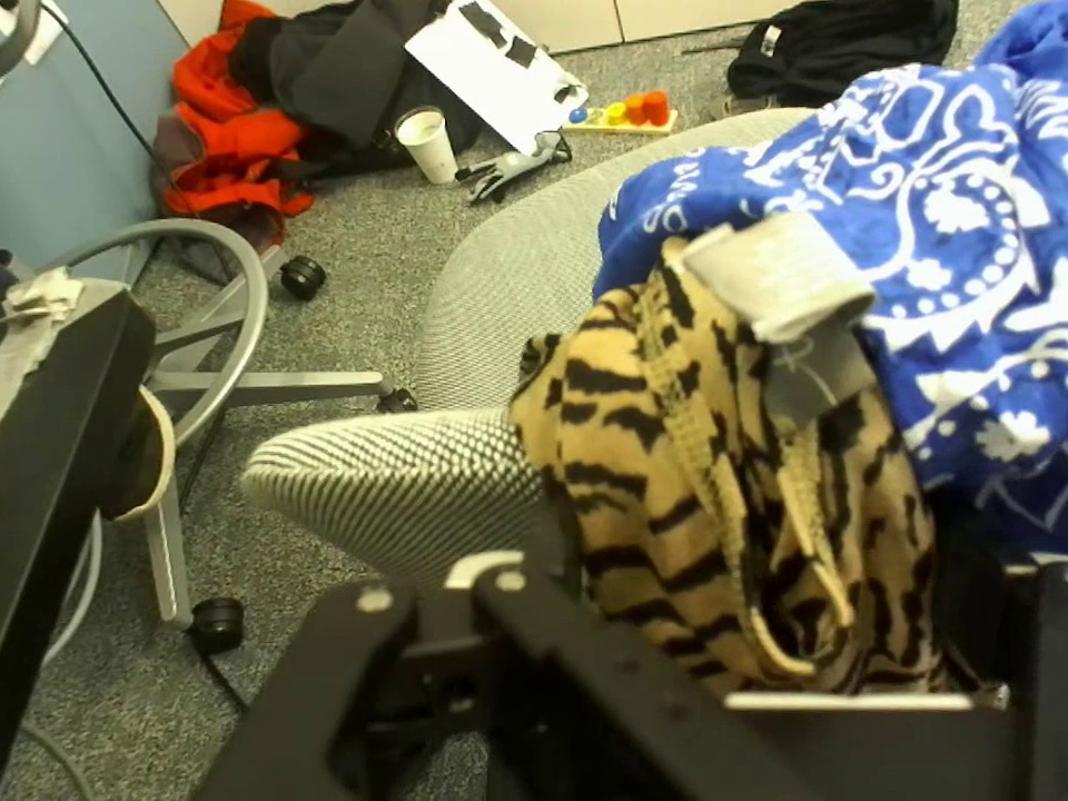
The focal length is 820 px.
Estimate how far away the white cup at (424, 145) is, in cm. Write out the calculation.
Physical span ~ 14.1 cm
Opposite edges: (415, 109), (435, 183)
Span in pixels = sqrt((435 - 415)**2 + (183 - 109)**2) = 77 px
Distance = focal length * physical span / span in pixels = 820 * 14.1 / 77 = 150.2 cm
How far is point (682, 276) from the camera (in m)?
0.150
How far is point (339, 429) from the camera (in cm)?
19.9
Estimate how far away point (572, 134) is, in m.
1.544
